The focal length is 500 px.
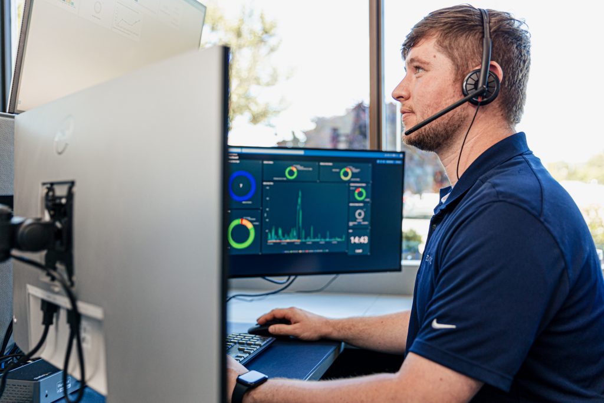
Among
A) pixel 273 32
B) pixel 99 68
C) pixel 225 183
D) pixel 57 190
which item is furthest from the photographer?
pixel 273 32

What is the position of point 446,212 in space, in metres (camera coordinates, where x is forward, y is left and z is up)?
(1.07, -0.31, -0.02)

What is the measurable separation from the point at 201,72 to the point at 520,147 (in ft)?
2.60

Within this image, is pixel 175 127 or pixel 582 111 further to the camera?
pixel 582 111

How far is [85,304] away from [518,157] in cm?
84

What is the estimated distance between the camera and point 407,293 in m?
1.88

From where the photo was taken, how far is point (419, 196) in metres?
2.05

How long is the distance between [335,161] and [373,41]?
77 cm

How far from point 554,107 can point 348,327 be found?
1.20 m

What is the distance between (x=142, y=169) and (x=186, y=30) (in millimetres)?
1131

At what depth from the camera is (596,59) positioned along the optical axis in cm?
184

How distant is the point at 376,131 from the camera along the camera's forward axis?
2.05 metres

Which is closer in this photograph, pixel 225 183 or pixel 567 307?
pixel 225 183

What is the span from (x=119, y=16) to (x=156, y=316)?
1.04 metres

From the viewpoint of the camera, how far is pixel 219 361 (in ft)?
1.46

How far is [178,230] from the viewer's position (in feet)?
1.50

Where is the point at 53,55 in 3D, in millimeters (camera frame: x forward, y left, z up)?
(1201, 601, 352)

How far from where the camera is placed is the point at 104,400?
0.54 m

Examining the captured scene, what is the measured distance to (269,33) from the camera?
8.25ft

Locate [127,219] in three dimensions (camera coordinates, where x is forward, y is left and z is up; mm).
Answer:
(486, 171, -18)

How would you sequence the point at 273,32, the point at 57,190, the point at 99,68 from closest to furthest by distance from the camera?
the point at 57,190 → the point at 99,68 → the point at 273,32

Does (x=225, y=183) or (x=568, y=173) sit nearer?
(x=225, y=183)

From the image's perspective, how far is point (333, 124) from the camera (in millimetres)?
2240
